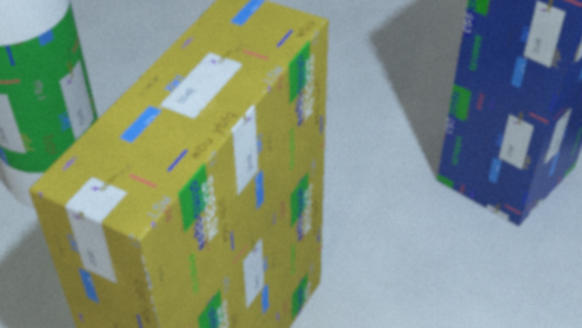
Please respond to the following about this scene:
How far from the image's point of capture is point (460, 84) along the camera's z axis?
57.2cm

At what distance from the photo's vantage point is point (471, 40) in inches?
21.49

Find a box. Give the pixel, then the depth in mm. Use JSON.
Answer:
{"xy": [543, 29], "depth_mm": 507}

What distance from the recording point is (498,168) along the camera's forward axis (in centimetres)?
59.1

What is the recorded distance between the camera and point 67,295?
0.403 m

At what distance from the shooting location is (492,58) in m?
0.543

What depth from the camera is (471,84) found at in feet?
1.857

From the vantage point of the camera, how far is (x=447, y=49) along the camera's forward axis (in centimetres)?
74.4

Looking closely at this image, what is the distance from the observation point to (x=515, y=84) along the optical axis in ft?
1.779
